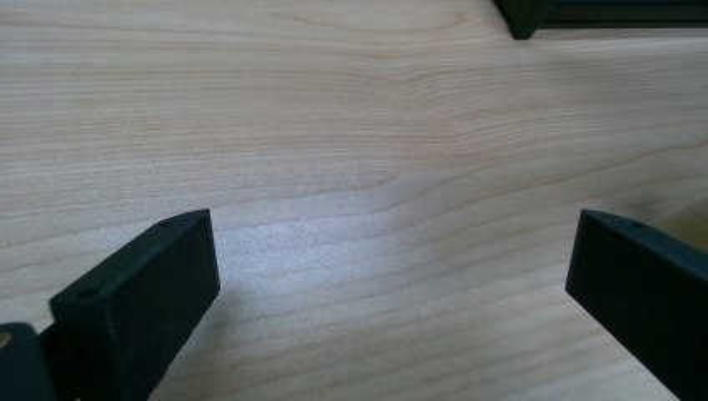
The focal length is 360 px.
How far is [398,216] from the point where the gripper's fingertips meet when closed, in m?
0.064

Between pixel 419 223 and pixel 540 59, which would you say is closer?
pixel 419 223

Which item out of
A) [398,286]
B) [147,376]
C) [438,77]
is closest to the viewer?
[147,376]

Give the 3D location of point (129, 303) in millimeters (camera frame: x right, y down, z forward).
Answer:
(-39, 18, 62)

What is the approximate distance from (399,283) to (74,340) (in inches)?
4.83

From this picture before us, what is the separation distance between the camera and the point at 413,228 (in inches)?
6.86

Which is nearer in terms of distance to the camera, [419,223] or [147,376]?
[147,376]

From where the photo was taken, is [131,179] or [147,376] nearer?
[147,376]

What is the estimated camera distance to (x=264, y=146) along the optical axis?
0.605 feet

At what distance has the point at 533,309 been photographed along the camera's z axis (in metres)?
0.163

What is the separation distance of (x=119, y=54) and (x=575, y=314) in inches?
10.65

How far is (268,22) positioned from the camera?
22.7 centimetres

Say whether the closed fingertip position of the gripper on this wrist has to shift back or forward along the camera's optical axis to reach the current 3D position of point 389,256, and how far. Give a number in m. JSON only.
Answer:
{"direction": "forward", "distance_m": 0.052}

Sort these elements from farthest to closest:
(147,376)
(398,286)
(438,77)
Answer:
1. (438,77)
2. (398,286)
3. (147,376)

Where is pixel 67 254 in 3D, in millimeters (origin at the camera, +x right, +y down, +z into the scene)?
(-116, 22, 145)

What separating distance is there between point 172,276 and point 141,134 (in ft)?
0.438

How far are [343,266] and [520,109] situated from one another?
14.7 centimetres

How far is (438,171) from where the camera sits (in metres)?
0.191

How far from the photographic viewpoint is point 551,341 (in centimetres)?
15.8

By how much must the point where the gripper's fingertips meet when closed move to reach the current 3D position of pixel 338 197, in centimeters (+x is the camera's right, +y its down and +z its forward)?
(-1.7, -0.9, 6.3)

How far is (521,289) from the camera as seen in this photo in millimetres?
167

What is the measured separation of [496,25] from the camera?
0.837ft

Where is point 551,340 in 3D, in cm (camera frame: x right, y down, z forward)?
(8.7, 6.1, 15.8)

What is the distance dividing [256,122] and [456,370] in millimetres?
151

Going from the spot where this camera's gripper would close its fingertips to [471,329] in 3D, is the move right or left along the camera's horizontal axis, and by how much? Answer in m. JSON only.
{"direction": "right", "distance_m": 0.041}

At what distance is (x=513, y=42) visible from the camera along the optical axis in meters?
0.249

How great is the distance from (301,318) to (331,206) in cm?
5.3
